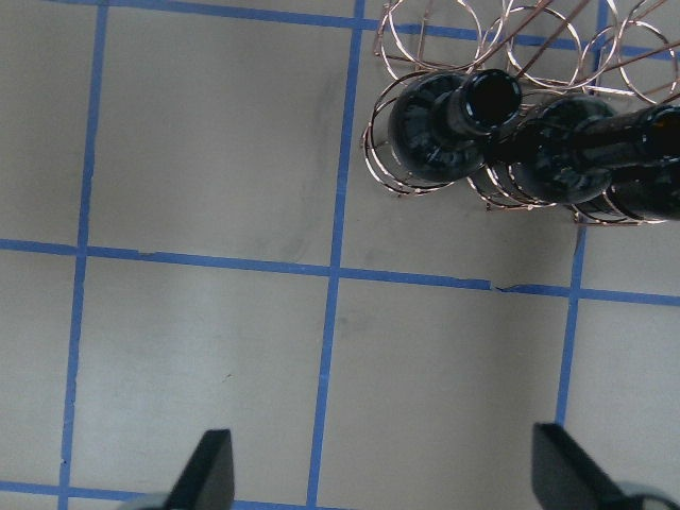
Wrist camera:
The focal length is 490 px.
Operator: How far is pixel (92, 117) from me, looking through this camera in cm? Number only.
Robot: 46.8
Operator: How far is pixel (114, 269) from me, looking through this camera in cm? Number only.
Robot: 47.5
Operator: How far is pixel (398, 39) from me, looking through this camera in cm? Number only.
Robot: 46.8
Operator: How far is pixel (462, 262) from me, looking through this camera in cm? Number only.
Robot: 47.9
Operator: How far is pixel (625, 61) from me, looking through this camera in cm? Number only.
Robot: 47.3
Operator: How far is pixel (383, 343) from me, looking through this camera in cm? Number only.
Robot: 48.2
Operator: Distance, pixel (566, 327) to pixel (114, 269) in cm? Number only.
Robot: 44.6
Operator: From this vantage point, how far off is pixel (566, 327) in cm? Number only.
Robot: 48.4
